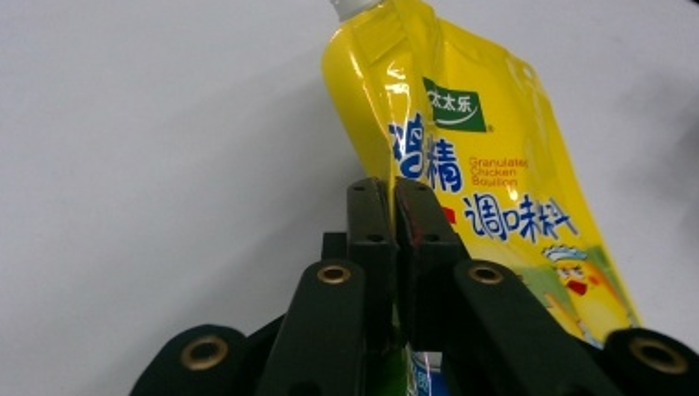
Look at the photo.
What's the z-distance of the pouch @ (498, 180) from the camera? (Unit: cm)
15.1 centimeters

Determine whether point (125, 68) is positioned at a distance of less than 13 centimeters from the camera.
no

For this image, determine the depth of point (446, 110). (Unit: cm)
15.3 centimeters

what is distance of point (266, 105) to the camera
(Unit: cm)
18.8 centimeters

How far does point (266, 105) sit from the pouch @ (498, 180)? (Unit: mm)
109 millimeters

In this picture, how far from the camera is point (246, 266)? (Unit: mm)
149 millimeters

